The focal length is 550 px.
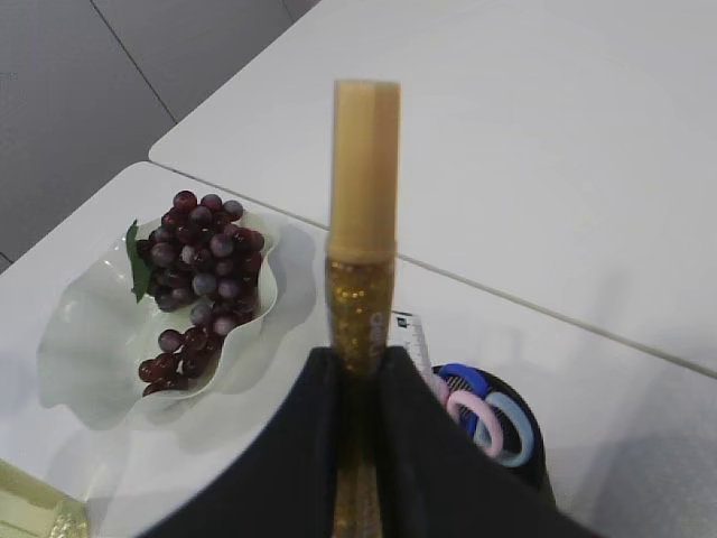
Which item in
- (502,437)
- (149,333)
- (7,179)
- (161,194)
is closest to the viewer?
(502,437)

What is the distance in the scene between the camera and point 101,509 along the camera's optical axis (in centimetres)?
40.2

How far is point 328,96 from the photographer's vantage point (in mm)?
710

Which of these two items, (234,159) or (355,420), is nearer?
(355,420)

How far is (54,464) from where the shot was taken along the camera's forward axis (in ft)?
1.463

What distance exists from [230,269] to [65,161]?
0.813 metres

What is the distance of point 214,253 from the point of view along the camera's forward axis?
431mm

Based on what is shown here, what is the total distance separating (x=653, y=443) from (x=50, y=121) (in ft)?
3.603

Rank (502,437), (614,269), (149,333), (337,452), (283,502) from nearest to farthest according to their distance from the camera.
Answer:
(283,502) → (337,452) → (502,437) → (614,269) → (149,333)

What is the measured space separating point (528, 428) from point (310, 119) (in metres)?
0.530

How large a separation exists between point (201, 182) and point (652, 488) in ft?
1.827

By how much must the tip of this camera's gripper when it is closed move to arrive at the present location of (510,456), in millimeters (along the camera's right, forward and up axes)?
(64, 112, -62)

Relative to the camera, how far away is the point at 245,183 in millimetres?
639

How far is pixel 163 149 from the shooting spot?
0.769 metres

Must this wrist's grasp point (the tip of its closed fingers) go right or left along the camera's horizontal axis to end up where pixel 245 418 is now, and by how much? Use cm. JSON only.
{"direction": "left", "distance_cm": 8.5}

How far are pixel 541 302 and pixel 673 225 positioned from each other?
0.368 ft

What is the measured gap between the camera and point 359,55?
29.86 inches

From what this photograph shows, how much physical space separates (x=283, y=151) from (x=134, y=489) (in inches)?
15.45

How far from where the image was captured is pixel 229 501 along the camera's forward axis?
0.218 feet

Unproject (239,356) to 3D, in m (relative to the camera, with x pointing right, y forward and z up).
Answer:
(-0.100, 0.451, -0.089)

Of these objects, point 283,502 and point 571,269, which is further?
point 571,269

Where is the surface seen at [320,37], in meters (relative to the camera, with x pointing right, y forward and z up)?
(-0.061, 0.842, 0.321)

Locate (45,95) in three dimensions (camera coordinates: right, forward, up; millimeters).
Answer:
(-581, 1020, 280)

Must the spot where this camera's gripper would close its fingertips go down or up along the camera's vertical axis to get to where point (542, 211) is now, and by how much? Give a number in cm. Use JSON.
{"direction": "up", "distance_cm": 5.6}

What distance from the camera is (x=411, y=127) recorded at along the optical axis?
0.602 m

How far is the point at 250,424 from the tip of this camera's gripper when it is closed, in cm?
31.8

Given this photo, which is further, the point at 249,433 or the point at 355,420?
the point at 249,433
